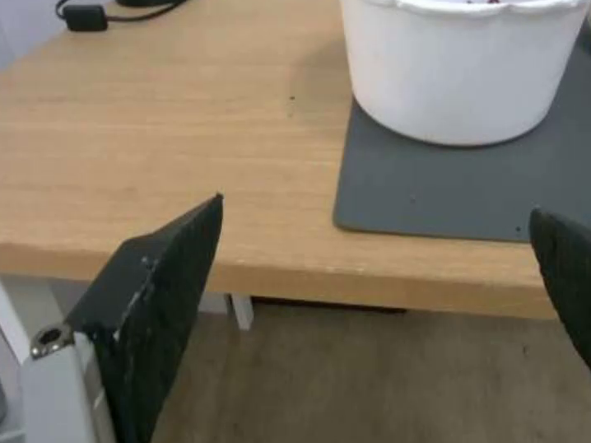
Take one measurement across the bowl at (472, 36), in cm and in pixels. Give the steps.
Actual size ≈ 18.1 cm
Opposite edges: (346, 42), (578, 31)
Apparent size = √((578 − 346)² + (42 − 31)²) = 232 px
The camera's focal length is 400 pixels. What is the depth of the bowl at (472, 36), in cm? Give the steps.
Depth = focal length × actual size / apparent size = 400 × 18.1 / 232 = 31.2 cm
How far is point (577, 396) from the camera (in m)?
1.055
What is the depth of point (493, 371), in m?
1.113
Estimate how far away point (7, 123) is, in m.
0.410
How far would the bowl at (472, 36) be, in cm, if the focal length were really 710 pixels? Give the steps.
Depth = focal length × actual size / apparent size = 710 × 18.1 / 232 = 55.4 cm
